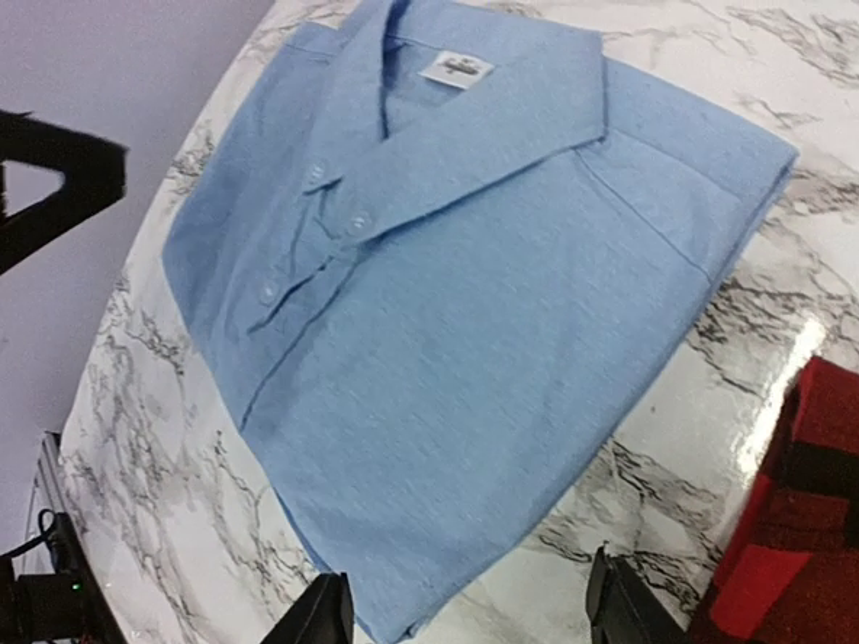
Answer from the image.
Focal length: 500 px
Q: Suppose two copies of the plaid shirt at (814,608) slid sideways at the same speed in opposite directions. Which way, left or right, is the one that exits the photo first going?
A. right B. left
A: A. right
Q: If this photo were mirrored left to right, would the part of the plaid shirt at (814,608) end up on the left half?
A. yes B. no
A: A. yes
